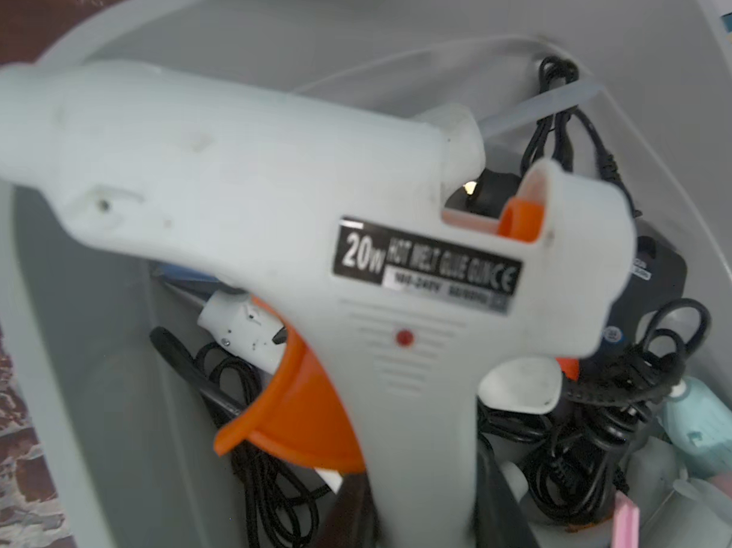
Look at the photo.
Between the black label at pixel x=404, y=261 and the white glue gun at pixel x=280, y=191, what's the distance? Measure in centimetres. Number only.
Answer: 2.1
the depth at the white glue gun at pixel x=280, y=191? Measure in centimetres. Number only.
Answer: 6.2
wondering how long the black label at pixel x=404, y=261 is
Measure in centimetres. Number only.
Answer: 2.9
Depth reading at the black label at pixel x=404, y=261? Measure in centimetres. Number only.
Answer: 6.4
